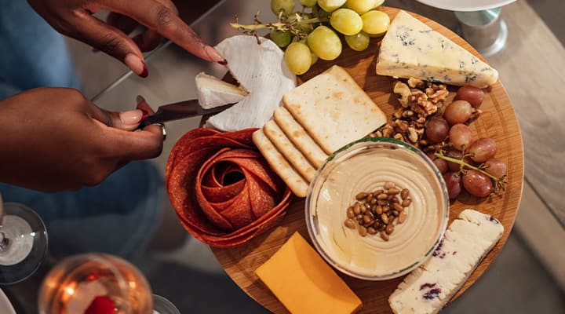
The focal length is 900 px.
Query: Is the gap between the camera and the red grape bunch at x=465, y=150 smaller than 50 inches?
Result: Yes.
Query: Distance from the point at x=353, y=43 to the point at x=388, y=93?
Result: 2 inches.
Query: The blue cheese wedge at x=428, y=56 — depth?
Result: 30 inches.
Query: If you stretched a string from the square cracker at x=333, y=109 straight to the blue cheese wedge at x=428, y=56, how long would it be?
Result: 4 inches.
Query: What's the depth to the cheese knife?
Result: 32 inches.
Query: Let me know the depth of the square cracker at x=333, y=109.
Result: 30 inches.
